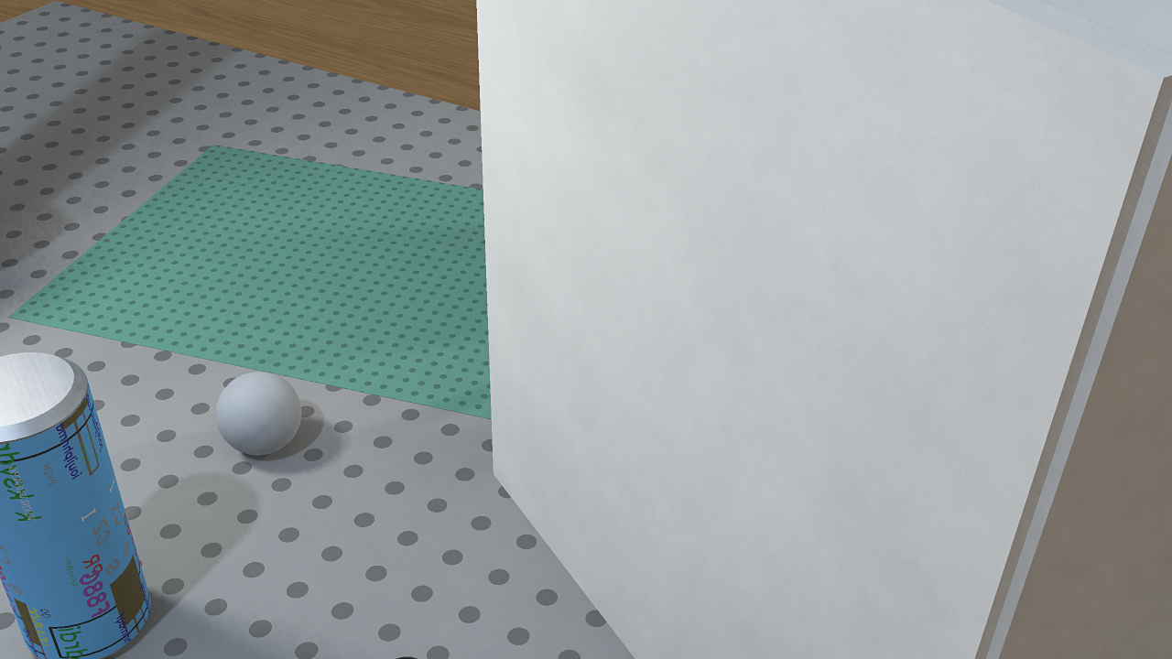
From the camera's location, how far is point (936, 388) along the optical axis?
30.1cm

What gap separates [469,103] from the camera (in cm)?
309.7

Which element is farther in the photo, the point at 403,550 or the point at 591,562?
the point at 403,550

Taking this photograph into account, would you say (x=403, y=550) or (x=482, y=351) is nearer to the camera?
(x=403, y=550)

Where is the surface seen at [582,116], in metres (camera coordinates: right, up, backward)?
(-0.001, 0.074, -0.420)

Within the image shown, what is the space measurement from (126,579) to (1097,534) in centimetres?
38.4

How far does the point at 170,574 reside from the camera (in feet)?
1.828

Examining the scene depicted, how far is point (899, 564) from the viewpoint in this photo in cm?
33.5

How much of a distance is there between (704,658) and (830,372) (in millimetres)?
171

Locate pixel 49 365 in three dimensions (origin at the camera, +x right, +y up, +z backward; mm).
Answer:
(-208, -14, -466)

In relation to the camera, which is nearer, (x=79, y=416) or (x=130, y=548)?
(x=79, y=416)

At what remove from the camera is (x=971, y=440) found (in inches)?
11.60

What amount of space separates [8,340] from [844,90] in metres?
0.571

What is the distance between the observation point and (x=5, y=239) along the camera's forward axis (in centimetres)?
78.8

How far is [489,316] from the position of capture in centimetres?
55.5

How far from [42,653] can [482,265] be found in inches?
14.11

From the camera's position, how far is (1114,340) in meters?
0.258
